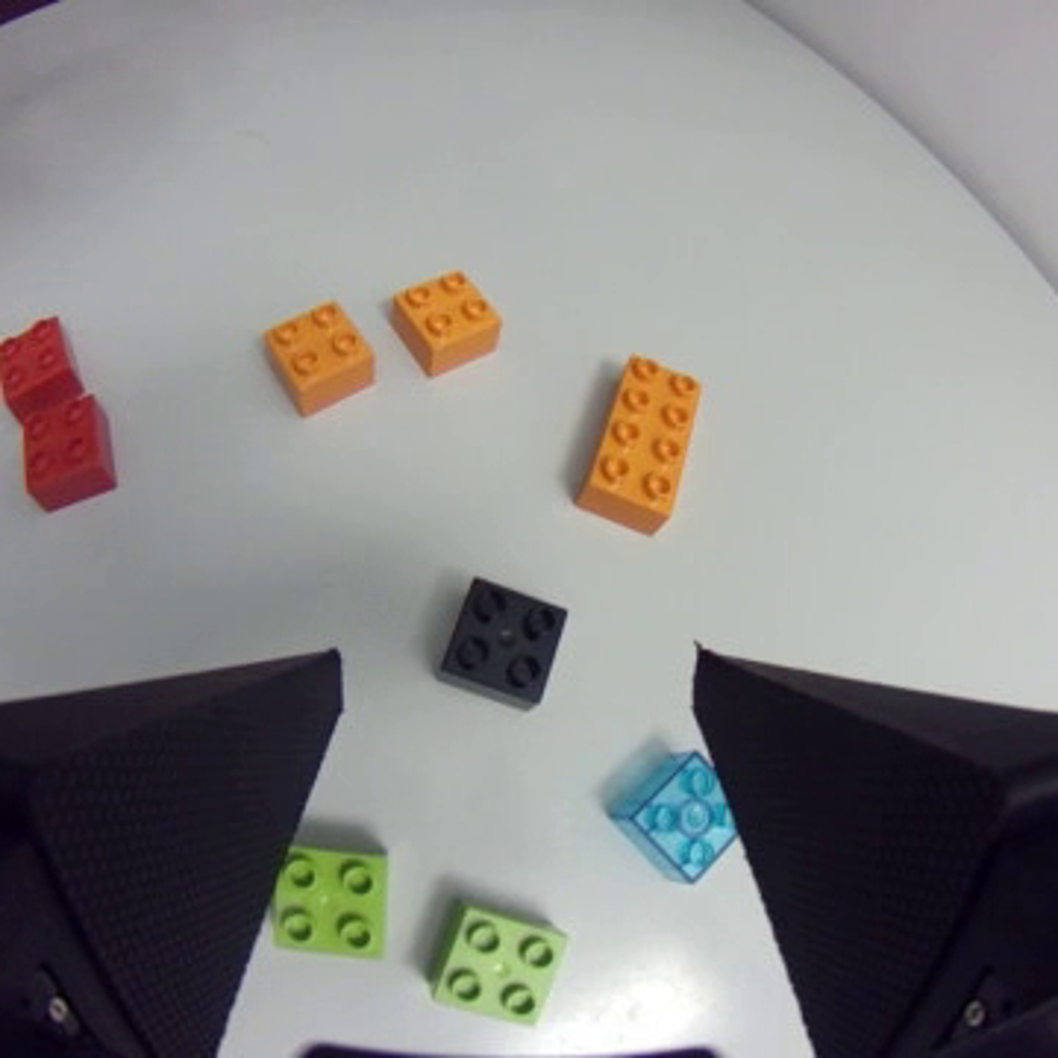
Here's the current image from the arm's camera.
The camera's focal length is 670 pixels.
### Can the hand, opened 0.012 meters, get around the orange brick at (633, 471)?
nope

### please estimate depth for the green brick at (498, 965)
~0.153 meters

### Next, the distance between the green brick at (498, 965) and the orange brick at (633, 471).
~0.164 meters

